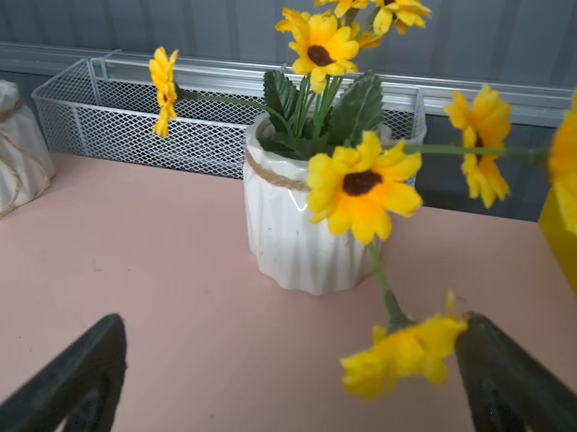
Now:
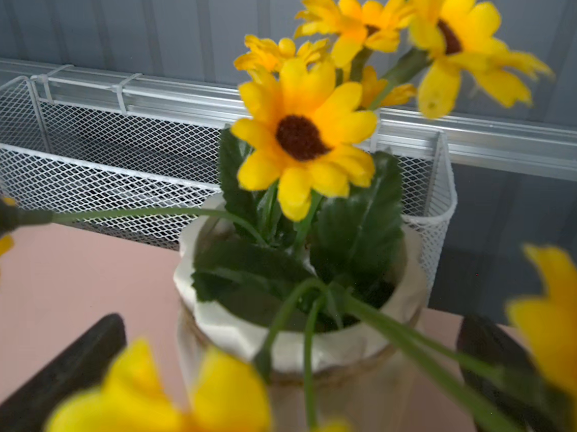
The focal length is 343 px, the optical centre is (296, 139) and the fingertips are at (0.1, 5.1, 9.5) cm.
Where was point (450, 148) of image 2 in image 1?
[424, 102]
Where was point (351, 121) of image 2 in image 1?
[345, 46]
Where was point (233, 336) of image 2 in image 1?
[284, 167]
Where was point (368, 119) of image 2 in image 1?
[355, 45]
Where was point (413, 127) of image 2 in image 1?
[400, 87]
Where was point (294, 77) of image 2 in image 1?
[316, 24]
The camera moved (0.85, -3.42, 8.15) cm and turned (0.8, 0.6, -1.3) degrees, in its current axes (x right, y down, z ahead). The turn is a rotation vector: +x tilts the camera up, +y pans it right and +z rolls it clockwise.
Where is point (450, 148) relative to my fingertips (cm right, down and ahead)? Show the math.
Match in image 1: (424, 102)
Lens distortion: small, but non-square pixels can throw off triangulation
Estimated depth ≈ 28.0 cm
Right of the camera = (x - centre x) * depth / focal length = (450 - 296) * 28.0 / 343 = 12.6 cm
Down from the camera = (y - centre y) * depth / focal length = (148 - 139) * 28.0 / 343 = 0.7 cm
Offset = (right, down, depth) - fingertips = (12.6, 0.7, 28.0) - (0.1, 5.1, 9.5) = (12.5, -4.4, 18.5) cm
Is that point where the fingertips would close? no
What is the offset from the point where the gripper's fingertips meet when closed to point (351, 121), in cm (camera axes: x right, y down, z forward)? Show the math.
Match in image 1: (345, 46)
Lens distortion: small, but non-square pixels can throw off triangulation
Estimated depth ≈ 8.6 cm
Right of the camera = (x - centre x) * depth / focal length = (351 - 296) * 8.6 / 343 = 1.4 cm
Down from the camera = (y - centre y) * depth / focal length = (121 - 139) * 8.6 / 343 = -0.5 cm
Offset = (right, down, depth) - fingertips = (1.4, -0.5, 8.6) - (0.1, 5.1, 9.5) = (1.3, -5.6, -0.9) cm
Is that point where the fingertips would close? no
